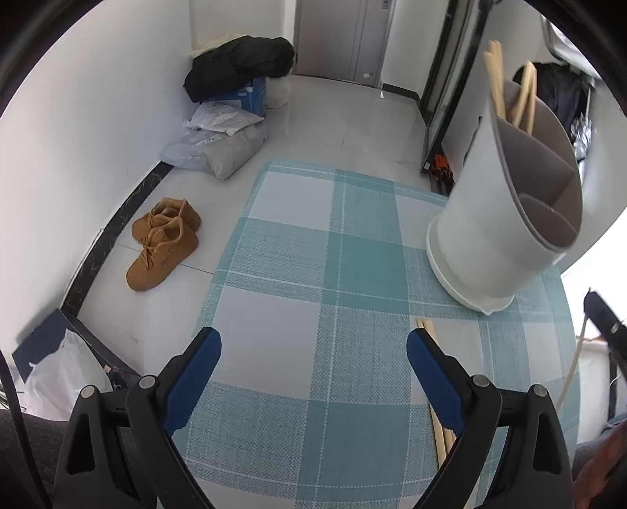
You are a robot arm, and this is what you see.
- Give an estimate of the distance between point (313, 135) and point (211, 267). Answer in cm. Just the number.
= 85.7
- In three-dimensional space, how far apart are point (502, 222) and point (346, 381) (cm)? Just the number.
= 14.5
- Depth reading at point (346, 381) (cm)? Just the number.
= 14.8
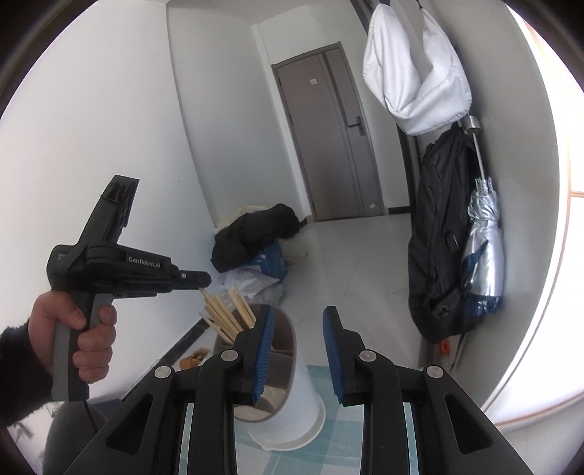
- Give an estimate of the distance between point (384, 226) and point (332, 228). Answer in cm. Just the number.
= 54.7
- In three-dimensional space, how far apart are point (292, 135) and point (233, 265) (cm)? Just the number.
= 176.7
- Depth reading at point (332, 228) (cm)? Just the number.
= 230.8
